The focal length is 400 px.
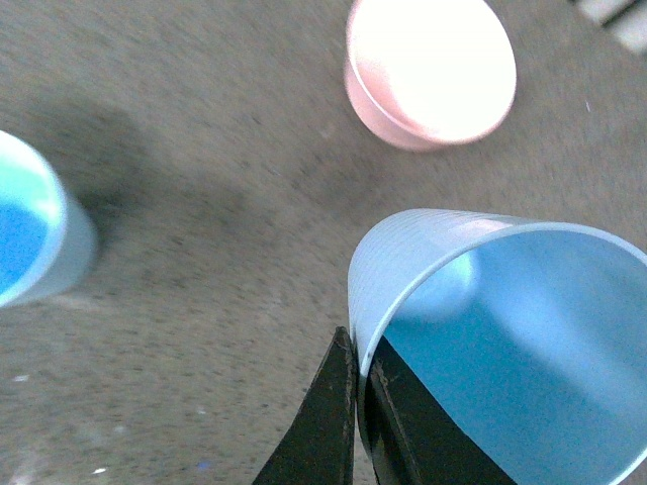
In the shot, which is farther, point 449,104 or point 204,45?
point 449,104

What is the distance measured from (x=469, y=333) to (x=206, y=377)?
0.153 m

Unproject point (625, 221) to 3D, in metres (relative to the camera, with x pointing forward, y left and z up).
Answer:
(0.336, -0.254, 0.021)

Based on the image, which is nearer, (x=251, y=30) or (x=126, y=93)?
(x=126, y=93)

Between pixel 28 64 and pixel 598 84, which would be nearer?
pixel 28 64

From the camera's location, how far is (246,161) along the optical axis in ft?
0.850

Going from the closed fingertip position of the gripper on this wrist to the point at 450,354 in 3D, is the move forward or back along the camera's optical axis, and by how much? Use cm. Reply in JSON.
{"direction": "forward", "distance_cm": 5.7}

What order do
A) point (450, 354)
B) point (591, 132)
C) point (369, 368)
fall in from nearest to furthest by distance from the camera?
point (369, 368)
point (450, 354)
point (591, 132)

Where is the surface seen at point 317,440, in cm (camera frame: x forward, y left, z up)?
(6.4, 0.1, -3.1)

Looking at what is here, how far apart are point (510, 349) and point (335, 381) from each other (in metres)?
0.093

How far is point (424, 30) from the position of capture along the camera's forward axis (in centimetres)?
29.3

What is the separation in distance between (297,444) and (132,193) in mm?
217

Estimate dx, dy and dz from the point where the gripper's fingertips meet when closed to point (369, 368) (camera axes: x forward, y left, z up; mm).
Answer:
(-17, -2, -3)

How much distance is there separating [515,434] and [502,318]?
0.146ft

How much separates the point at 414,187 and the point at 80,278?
22.0 centimetres

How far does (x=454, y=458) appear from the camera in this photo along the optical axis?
6.0 centimetres

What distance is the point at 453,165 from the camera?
0.298 meters

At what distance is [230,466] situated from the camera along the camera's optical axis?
23.1cm

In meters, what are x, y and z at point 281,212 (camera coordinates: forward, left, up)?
(0.260, 0.027, 0.022)

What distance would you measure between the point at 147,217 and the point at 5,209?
0.071 meters

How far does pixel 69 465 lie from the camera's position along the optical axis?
0.211 m

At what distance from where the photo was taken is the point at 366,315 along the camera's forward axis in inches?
3.59

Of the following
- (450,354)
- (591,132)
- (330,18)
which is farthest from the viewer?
(591,132)

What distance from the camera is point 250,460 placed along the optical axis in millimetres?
234

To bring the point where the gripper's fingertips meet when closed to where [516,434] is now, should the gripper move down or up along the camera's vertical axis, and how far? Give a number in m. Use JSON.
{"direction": "down", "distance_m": 0.034}

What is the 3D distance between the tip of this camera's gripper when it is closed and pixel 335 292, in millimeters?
161

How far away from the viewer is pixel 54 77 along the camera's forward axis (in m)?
0.237
